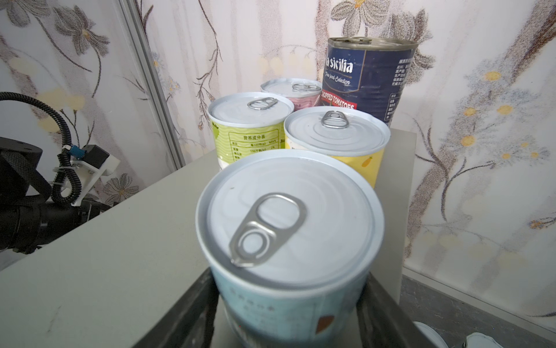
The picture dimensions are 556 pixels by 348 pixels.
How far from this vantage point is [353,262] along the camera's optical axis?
0.203ft

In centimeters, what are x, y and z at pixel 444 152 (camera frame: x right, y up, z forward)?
(30.1, 2.6, 37.3)

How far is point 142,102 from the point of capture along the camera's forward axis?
25.18 inches

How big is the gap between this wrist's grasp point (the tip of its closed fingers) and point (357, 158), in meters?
0.075

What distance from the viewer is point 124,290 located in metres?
0.111

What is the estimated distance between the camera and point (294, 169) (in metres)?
0.098

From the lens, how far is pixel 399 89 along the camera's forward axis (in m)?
0.165

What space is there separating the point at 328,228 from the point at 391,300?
0.098 feet

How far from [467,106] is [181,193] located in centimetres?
44.0

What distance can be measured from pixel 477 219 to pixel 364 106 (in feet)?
1.375

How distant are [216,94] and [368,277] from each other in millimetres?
592

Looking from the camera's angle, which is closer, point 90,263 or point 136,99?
point 90,263

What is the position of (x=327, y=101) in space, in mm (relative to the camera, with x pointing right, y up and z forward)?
(41, 60, 193)

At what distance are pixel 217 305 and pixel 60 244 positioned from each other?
5.30 inches

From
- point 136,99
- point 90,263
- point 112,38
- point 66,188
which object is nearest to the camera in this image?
point 90,263

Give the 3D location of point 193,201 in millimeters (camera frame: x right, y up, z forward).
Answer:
(-79, -27, 167)

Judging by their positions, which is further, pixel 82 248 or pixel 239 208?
pixel 82 248

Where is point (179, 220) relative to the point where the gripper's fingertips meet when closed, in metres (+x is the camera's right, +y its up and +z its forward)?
(-0.081, 0.012, 0.056)

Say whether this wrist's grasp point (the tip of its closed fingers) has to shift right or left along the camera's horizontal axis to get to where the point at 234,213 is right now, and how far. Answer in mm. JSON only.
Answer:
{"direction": "left", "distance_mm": 19}

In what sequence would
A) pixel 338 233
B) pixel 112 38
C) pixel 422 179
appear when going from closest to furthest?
pixel 338 233, pixel 422 179, pixel 112 38

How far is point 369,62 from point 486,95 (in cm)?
30.3

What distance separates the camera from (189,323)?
2.43 inches

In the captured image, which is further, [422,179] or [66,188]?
[422,179]

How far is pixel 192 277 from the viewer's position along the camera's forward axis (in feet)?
0.386

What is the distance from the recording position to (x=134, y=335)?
0.096 m

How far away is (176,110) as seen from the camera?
673mm

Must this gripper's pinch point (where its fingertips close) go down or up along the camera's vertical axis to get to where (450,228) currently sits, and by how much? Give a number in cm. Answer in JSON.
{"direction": "down", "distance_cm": 7.6}
